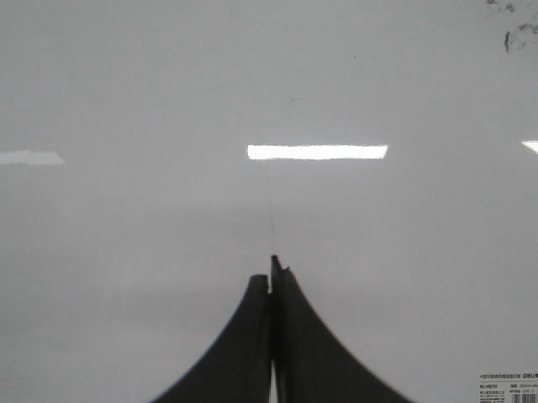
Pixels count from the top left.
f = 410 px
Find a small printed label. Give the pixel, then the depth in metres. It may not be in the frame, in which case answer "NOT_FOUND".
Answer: column 507, row 388, 0.32 m
